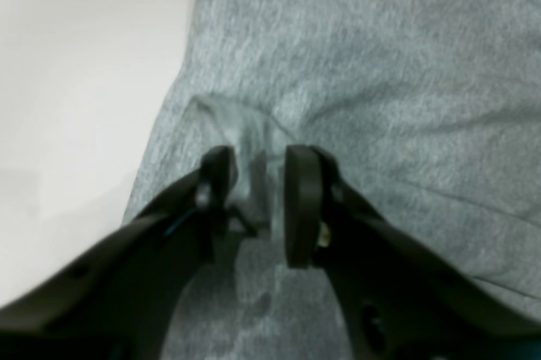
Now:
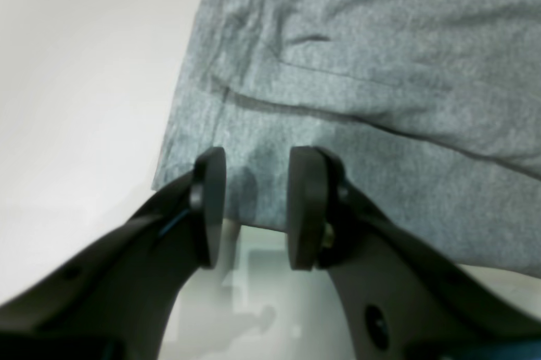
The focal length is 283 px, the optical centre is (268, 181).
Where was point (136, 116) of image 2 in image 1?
[76, 235]
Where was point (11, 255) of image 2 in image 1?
out of view
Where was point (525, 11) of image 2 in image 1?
[500, 118]
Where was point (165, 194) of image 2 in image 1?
on the gripper
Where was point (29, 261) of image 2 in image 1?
out of view
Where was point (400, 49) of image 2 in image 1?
[379, 158]
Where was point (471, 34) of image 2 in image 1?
[448, 141]
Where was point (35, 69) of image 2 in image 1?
out of view
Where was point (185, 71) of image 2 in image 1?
[141, 182]
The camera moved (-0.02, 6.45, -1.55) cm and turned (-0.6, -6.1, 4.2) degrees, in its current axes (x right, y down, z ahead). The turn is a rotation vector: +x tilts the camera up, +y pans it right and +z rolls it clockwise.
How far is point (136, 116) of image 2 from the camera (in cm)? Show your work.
Match in image 1: (76, 235)
Lens distortion: small
Without the rotation = (76, 235) rotated by (0.6, 6.1, -4.2) degrees = (121, 241)
Parallax in y = 241 - 116 = 125 px
Pixels from centre = 241 - 181 = 60 px
Depth = (focal length · move down - pixels from centre · move ahead) / parallax = (283 · 6.45 - 60 · (-1.55)) / 125 = (1825.35 - (-93)) / 125 = 1918.35 / 125 = 15.3 cm
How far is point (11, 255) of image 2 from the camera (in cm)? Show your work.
Match in image 1: out of view, so can't triangulate
Depth by eye ≈ 13.4 cm
